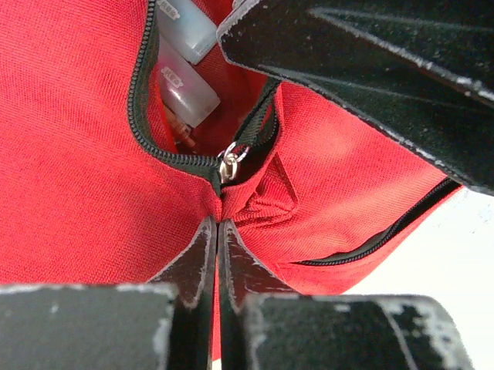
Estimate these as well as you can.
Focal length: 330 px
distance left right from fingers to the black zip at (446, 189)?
0.120 metres to the right.
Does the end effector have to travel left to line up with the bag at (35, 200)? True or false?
True.
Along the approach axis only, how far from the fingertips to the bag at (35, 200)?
Approximately 0.010 metres.
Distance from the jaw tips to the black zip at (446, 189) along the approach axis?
Approximately 0.028 metres.
